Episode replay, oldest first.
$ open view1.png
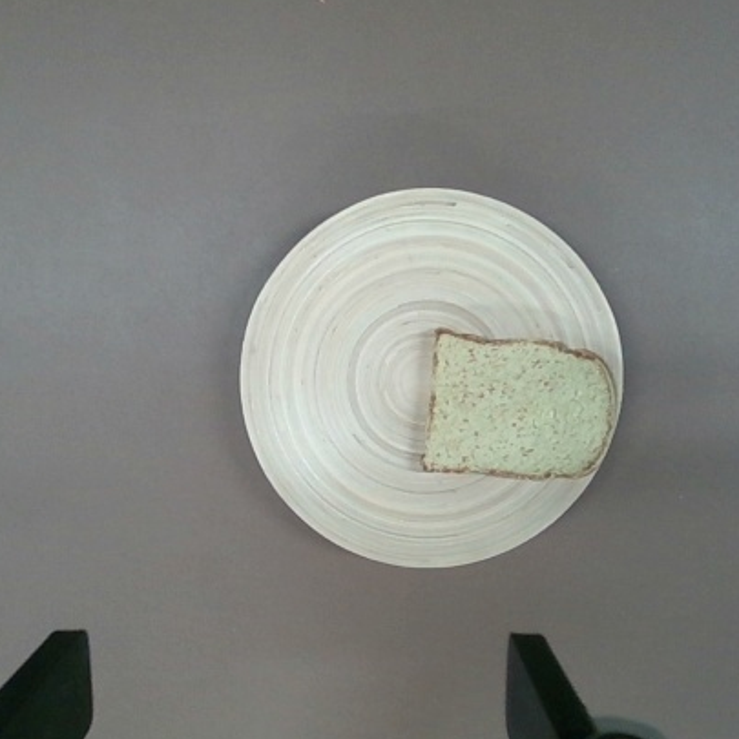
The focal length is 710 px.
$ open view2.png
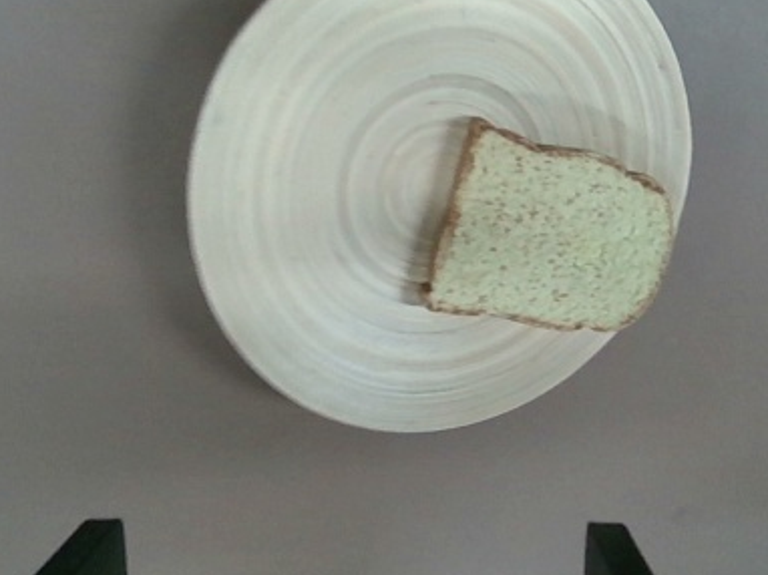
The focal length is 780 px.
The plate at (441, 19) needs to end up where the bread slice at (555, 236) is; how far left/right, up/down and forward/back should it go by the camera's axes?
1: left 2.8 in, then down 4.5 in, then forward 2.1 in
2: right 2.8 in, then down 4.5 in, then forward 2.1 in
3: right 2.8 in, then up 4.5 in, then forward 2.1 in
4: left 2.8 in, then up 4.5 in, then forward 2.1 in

2: right 2.8 in, then down 4.5 in, then forward 2.1 in

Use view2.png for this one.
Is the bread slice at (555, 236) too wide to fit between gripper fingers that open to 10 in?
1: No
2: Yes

1: No

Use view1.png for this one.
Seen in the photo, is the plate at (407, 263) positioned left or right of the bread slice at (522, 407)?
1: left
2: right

1: left

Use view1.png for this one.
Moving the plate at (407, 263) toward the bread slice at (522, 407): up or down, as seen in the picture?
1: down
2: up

1: down

